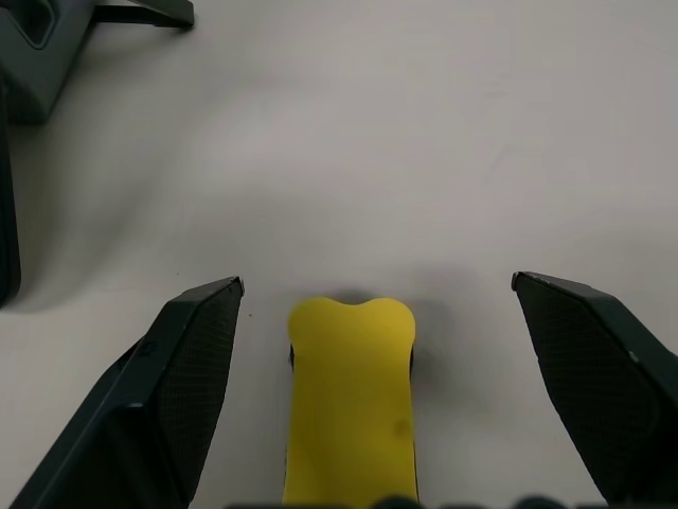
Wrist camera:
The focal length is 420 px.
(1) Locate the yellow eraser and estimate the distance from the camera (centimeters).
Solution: (352, 398), 11 cm
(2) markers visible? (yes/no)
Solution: No.
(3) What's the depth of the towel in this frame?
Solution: No towel in view, so I can't say.
